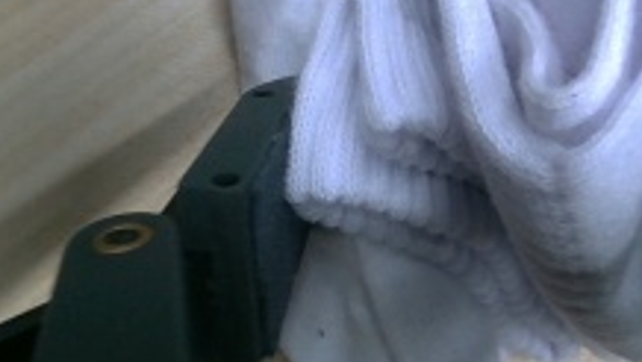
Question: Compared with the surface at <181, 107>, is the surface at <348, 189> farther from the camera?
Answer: no

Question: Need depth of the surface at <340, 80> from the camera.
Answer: approximately 86mm

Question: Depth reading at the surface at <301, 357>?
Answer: approximately 98mm

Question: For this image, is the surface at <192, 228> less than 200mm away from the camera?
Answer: yes

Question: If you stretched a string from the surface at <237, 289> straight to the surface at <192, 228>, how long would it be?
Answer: approximately 9mm

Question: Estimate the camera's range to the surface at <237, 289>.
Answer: approximately 77mm

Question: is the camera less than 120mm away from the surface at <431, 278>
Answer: yes

